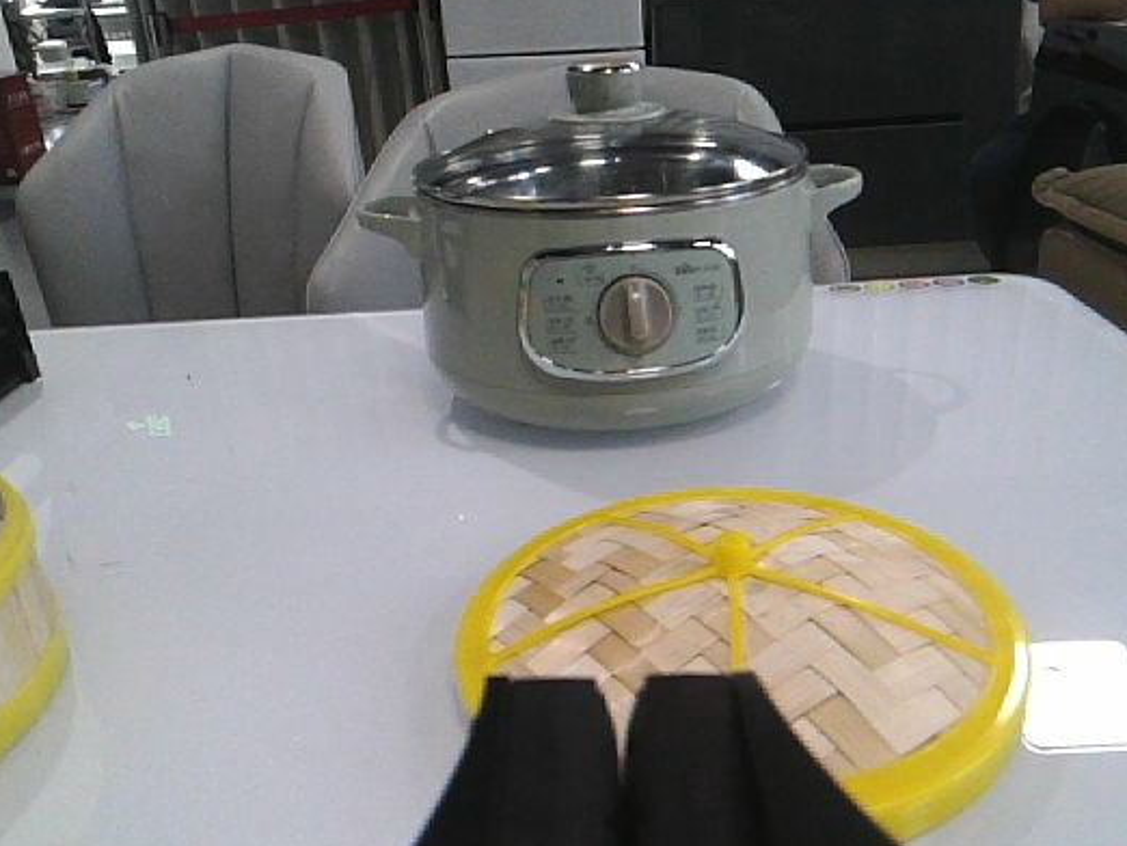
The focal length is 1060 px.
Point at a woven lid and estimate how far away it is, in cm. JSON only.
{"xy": [884, 642], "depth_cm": 38.2}
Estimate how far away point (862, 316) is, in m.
0.81
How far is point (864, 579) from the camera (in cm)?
41.4
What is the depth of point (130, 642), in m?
0.46
